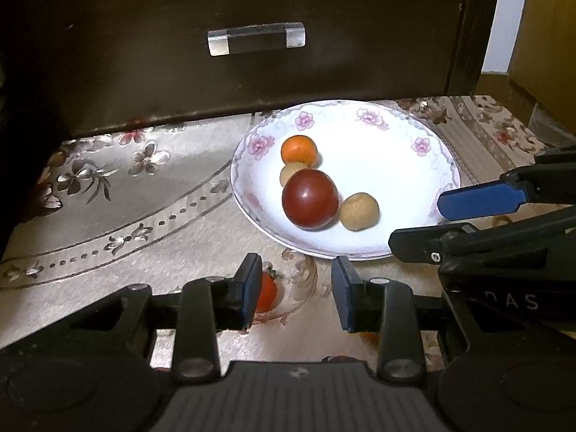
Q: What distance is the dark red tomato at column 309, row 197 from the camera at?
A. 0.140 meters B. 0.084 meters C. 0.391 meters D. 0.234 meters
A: D.
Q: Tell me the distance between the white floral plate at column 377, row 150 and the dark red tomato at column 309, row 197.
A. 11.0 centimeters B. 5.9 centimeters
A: A.
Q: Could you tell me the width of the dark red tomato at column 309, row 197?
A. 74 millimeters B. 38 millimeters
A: B.
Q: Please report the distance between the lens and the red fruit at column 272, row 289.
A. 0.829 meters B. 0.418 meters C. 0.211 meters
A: C.
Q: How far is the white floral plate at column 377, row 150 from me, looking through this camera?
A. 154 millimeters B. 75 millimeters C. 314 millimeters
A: C.
